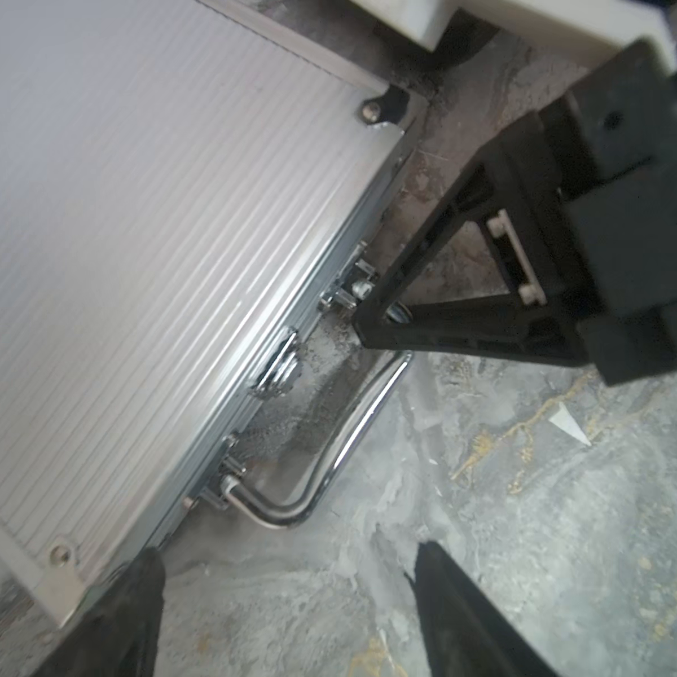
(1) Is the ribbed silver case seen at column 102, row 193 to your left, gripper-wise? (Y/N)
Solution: Y.
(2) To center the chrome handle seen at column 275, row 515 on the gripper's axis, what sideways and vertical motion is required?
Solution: Left: 7 mm, down: 50 mm.
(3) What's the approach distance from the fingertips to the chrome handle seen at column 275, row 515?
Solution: 55 mm.
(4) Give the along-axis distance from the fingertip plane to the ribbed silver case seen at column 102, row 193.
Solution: 102 mm.
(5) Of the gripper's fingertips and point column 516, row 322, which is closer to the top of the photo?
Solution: Point column 516, row 322.
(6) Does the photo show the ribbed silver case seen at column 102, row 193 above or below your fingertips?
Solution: Above.
